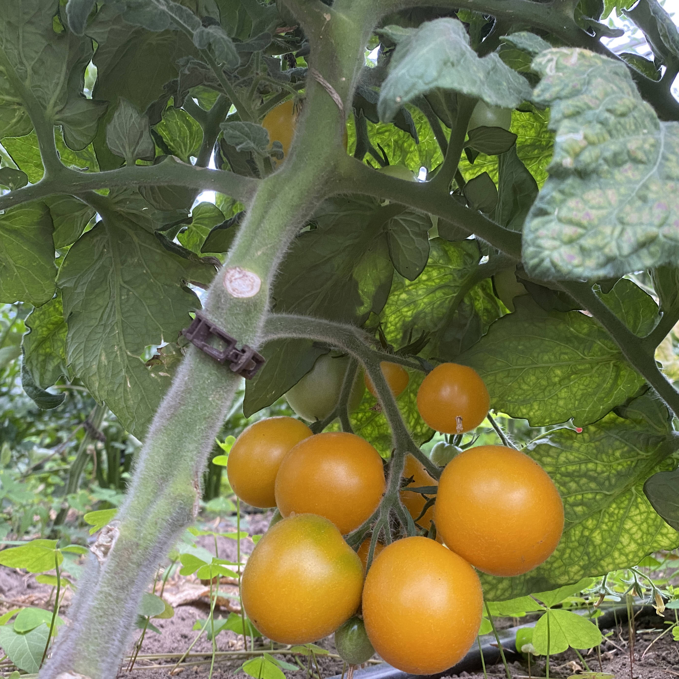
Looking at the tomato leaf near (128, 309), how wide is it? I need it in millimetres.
Somewhere near 53 millimetres.
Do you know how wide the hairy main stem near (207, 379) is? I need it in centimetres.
Something like 1.6 centimetres.
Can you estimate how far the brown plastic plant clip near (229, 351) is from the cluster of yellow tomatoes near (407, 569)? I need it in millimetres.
Roughly 86 millimetres in a straight line.
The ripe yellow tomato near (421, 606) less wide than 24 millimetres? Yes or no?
no
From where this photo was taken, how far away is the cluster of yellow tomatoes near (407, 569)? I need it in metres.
I'd say 0.283 metres.
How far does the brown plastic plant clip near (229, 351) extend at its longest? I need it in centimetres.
around 2.3 centimetres
